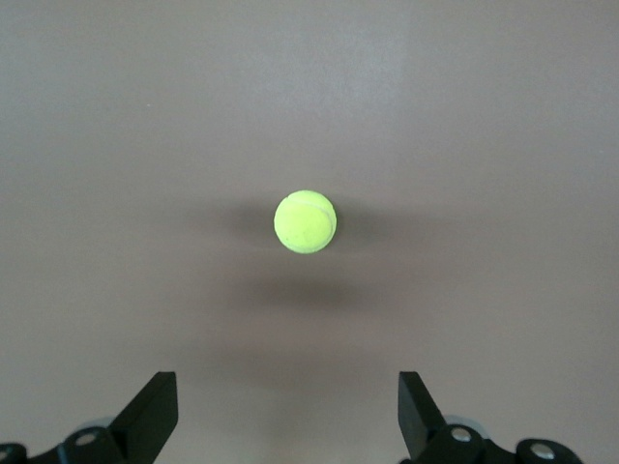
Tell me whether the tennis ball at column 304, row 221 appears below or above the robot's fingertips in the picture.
above
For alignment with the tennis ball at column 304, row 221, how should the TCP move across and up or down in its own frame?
right: 0.2 cm, up: 5.8 cm
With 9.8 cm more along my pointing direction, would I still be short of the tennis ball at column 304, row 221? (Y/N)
Y
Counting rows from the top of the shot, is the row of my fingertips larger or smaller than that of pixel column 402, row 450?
smaller
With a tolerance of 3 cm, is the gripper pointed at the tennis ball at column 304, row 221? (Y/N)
N
